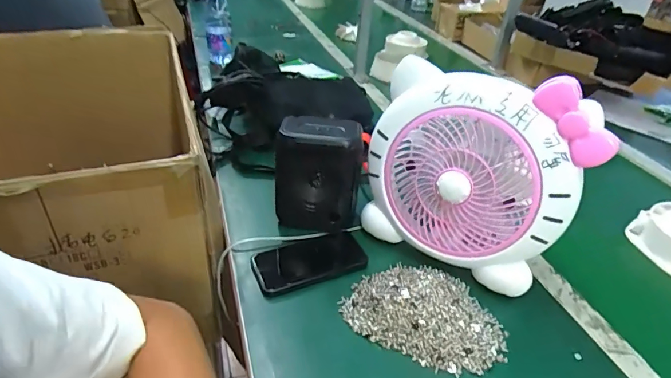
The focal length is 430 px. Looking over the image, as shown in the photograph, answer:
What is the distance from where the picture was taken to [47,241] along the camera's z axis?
0.472m

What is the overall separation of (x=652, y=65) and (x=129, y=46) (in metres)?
1.118

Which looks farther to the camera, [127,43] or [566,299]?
[127,43]

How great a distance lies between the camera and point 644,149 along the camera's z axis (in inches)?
38.77

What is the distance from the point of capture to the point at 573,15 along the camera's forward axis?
1.182m

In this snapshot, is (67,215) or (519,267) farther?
(519,267)

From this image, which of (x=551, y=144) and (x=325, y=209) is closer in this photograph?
(x=551, y=144)

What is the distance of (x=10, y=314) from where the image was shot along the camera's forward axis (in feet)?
0.864

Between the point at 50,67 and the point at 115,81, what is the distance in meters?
0.106

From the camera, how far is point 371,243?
61.9 cm

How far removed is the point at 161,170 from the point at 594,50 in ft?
3.305

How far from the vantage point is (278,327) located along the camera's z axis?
1.621 ft

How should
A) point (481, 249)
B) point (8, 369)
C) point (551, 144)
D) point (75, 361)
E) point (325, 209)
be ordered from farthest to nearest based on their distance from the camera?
point (325, 209)
point (481, 249)
point (551, 144)
point (75, 361)
point (8, 369)

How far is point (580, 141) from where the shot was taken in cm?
45.6

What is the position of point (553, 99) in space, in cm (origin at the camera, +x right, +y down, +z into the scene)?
(23.2, -9.4, 46.0)

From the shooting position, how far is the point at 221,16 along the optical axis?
96.0 centimetres

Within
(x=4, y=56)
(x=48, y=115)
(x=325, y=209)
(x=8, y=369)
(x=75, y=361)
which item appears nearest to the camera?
(x=8, y=369)

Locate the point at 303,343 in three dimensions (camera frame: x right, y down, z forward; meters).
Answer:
(-0.036, 0.173, 0.487)

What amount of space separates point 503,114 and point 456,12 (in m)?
1.064

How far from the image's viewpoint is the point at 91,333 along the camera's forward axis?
31.0 cm

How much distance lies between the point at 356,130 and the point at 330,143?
46 millimetres

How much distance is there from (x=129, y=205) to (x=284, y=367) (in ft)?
0.823

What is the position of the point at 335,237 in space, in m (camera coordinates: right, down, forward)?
(0.000, 0.068, 0.606)
